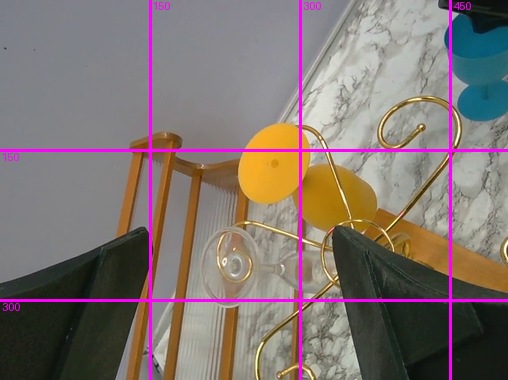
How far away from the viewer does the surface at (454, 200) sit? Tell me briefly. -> Close to 49 cm.
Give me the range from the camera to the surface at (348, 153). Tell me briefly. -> The surface at (348, 153) sits about 61 cm away.
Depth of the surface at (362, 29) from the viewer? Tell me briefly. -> Depth: 68 cm.
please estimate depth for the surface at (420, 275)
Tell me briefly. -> Roughly 8 cm.
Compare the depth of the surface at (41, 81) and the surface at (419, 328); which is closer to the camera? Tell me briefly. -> That would be the surface at (419, 328).
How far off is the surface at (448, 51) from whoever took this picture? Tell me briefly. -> Maybe 39 cm.
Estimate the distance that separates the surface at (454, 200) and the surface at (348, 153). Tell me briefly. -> 20 cm or so.
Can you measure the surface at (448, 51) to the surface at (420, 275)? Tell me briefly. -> I'd say 42 cm.
